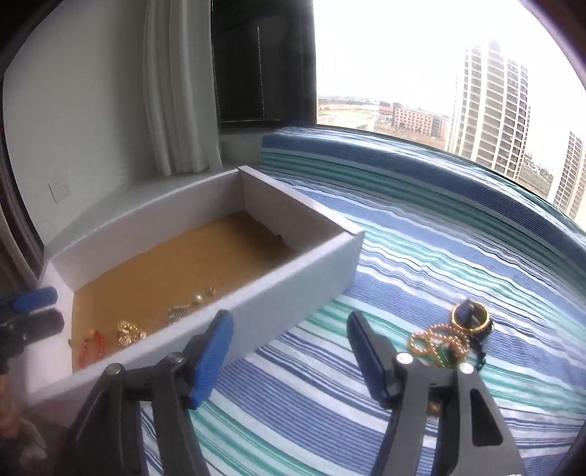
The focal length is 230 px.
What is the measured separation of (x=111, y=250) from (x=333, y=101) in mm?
767

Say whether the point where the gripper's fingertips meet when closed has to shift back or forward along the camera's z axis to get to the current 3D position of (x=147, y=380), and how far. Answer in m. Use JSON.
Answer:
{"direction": "back", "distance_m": 0.068}

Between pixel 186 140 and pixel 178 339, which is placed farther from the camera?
pixel 186 140

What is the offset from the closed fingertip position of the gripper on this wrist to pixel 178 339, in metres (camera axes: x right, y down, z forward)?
(-0.094, 0.037, 0.034)

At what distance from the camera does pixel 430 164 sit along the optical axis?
1.451 ft

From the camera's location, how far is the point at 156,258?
0.383 meters

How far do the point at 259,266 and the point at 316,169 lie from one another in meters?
0.390

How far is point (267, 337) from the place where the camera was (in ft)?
0.824

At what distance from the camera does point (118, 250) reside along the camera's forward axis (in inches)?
14.11

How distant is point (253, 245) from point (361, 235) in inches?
8.11

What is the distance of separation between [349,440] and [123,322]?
34.8cm

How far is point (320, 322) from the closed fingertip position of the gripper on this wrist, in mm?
167

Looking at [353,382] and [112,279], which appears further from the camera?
[112,279]

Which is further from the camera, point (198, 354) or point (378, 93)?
point (378, 93)

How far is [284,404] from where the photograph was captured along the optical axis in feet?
0.662

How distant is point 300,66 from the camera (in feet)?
1.825

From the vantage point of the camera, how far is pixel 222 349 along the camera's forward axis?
9.7 cm

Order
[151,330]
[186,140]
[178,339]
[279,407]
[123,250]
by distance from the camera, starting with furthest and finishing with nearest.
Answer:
[186,140] → [123,250] → [151,330] → [279,407] → [178,339]

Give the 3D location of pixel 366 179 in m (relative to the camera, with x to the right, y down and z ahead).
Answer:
(0.208, -0.192, 0.553)

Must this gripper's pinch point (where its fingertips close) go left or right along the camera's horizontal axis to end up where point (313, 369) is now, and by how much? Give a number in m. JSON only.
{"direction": "right", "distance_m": 0.028}

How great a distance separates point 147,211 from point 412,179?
600 millimetres

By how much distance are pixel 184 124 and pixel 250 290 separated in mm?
740

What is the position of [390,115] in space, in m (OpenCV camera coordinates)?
(0.324, -0.430, 0.562)

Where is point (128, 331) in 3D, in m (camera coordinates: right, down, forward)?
(-0.237, 0.117, 0.257)

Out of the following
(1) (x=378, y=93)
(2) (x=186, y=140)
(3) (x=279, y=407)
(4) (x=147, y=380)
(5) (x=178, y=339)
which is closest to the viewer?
(4) (x=147, y=380)

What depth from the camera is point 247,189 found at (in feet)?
1.491

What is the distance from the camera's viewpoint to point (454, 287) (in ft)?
0.991
